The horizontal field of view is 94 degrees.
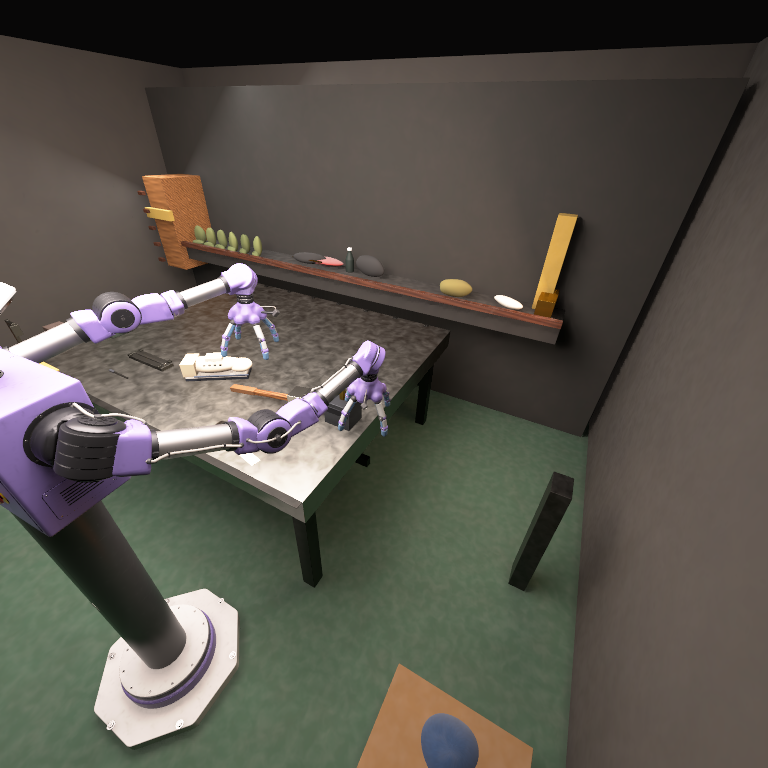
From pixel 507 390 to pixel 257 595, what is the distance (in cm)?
218.0

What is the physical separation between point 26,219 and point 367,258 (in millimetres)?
2561

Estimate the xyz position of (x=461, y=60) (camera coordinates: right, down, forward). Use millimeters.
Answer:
(505, -2110, 2340)

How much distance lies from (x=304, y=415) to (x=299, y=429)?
0.04 m

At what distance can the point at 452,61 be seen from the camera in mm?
2364

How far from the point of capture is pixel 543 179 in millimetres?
2080

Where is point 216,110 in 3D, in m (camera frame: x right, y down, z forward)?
(-1.326, -2.165, 2.840)

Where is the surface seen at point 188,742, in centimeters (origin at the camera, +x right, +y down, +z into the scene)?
(-71.4, 131.0, 131.1)

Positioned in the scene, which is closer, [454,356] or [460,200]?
[460,200]

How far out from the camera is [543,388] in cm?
270.9

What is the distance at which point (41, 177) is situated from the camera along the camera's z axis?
8.804ft

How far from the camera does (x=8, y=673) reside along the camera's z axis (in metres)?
1.46

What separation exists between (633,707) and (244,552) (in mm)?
1701

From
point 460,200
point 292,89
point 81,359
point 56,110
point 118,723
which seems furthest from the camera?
point 56,110

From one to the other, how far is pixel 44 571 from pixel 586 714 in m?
2.48

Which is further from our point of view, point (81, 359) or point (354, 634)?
point (81, 359)

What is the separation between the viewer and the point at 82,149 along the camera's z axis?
2.85 m

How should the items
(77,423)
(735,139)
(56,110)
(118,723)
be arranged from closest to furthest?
(77,423)
(118,723)
(735,139)
(56,110)

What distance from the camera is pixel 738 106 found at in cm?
176.8

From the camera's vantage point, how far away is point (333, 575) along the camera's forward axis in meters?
1.83

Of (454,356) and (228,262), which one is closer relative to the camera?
(454,356)

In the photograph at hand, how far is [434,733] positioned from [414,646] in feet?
1.26

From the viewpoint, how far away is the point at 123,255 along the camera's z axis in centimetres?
332.5
